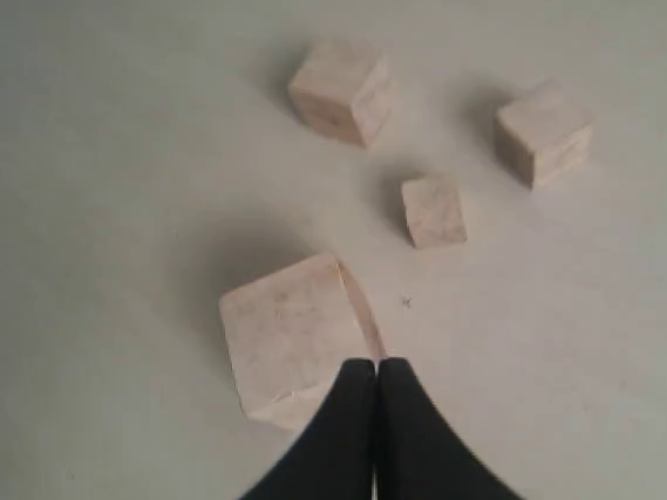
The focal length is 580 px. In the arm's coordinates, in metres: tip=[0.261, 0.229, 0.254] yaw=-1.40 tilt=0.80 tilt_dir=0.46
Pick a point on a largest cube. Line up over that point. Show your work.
Largest cube: pixel (294, 351)
Where the gripper would land: (484, 455)
Gap right in the image ~ -0.095 m
Gap up in the image ~ 0.050 m
Image right, in the arm's axes = (cos(yaw), sin(yaw)) = (cos(-1.40), sin(-1.40)) = (0.170, -0.985)
Image up, in the arm's axes = (-sin(yaw), cos(yaw)) = (0.985, 0.170)
Move = gap right * image right + gap up * image up = -0.095 * (0.170, -0.985) + 0.050 * (0.985, 0.170) = (0.033, 0.102) m
Target = tip + move = (0.261, 0.229) + (0.033, 0.102) = (0.294, 0.331) m
Distance to move = sqrt(0.033**2 + 0.102**2) = 0.107 m
Lined up to begin with (within 0.02 m)? 0.107 >= 0.02, so no
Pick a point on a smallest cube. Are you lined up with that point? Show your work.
Smallest cube: pixel (434, 211)
Where the gripper would land: (484, 455)
Gap right in the image ~ -0.022 m
Gap up in the image ~ 0.157 m
Image right, in the arm's axes = (cos(yaw), sin(yaw)) = (cos(-1.40), sin(-1.40)) = (0.170, -0.985)
Image up, in the arm's axes = (-sin(yaw), cos(yaw)) = (0.985, 0.170)
Move = gap right * image right + gap up * image up = -0.022 * (0.170, -0.985) + 0.157 * (0.985, 0.170) = (0.151, 0.048) m
Target = tip + move = (0.261, 0.229) + (0.151, 0.048) = (0.412, 0.277) m
Distance to move = sqrt(0.151**2 + 0.048**2) = 0.158 m
Lined up (within 0.02 m)? 0.158 >= 0.02, so no
